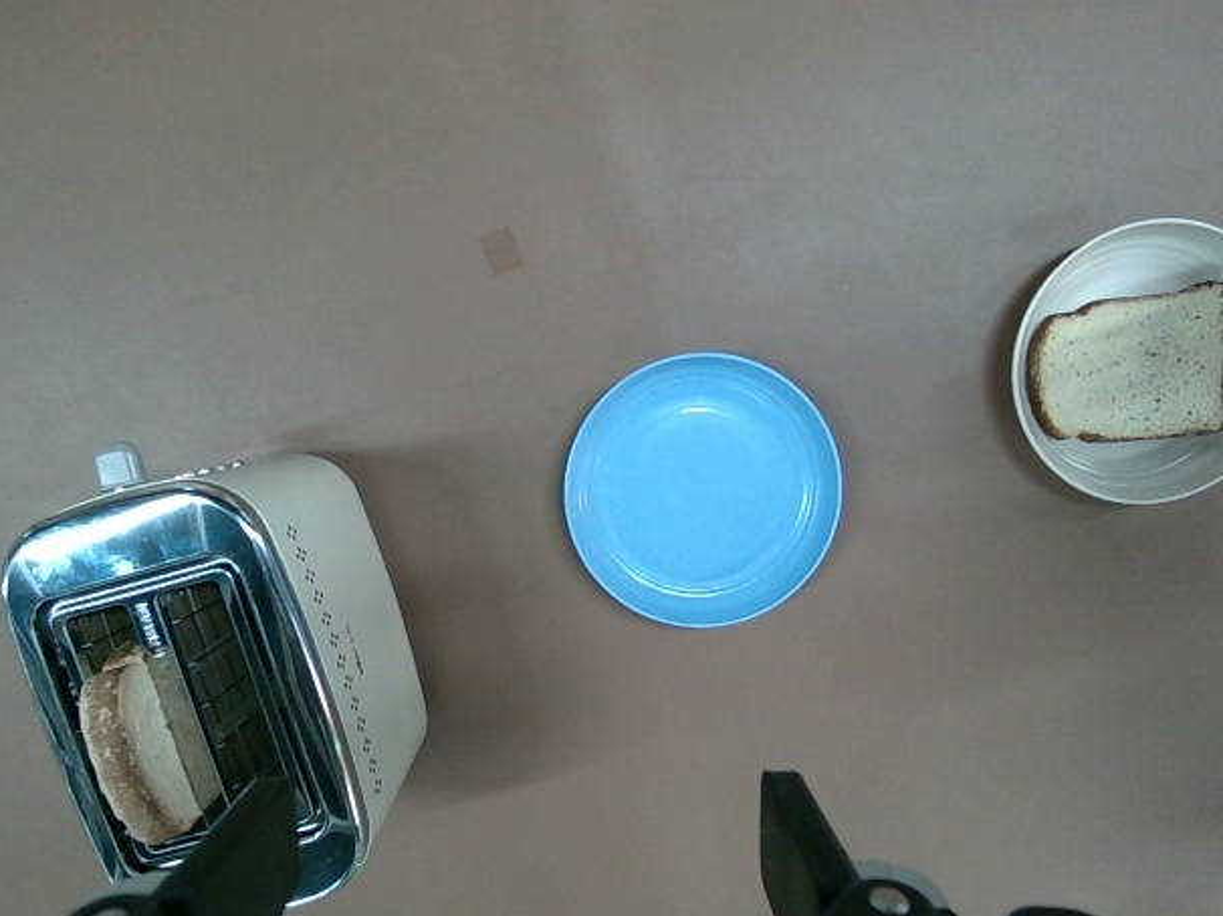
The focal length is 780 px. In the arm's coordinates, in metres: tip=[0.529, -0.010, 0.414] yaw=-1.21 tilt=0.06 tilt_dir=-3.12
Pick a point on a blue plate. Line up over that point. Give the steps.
Blue plate: pixel (705, 469)
Going straight down, the gripper lands at: (581, 495)
Gap right in the image: about 0.091 m
Gap up in the image: about 0.016 m
Image right, in the arm's axes = (cos(yaw), sin(yaw)) = (cos(-1.21), sin(-1.21)) = (0.353, -0.936)
Image up, in the arm's axes = (-sin(yaw), cos(yaw)) = (0.936, 0.353)
Move = gap right * image right + gap up * image up = 0.091 * (0.353, -0.936) + 0.016 * (0.936, 0.353) = (0.047, -0.080) m
New position = tip + move = (0.529, -0.010) + (0.047, -0.080) = (0.576, -0.090) m
Length of the move = sqrt(0.047^2 + (-0.080)^2) = 0.093 m
Lined up before moving (within 0.02 m)? 0.093 >= 0.02, so no
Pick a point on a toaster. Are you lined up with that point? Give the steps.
Toaster: pixel (239, 574)
Going straight down, the gripper lands at: (581, 495)
Gap right in the image: about -0.176 m
Gap up in the image: about -0.013 m
Image right, in the arm's axes = (cos(yaw), sin(yaw)) = (cos(-1.21), sin(-1.21)) = (0.353, -0.936)
Image up, in the arm's axes = (-sin(yaw), cos(yaw)) = (0.936, 0.353)
Move = gap right * image right + gap up * image up = -0.176 * (0.353, -0.936) + (-0.013) * (0.936, 0.353) = (-0.074, 0.160) m
New position = tip + move = (0.529, -0.010) + (-0.074, 0.160) = (0.455, 0.150) m
Length of the move = sqrt((-0.074)^2 + 0.160^2) = 0.176 m
Lined up (within 0.02 m)? 0.176 >= 0.02, so no
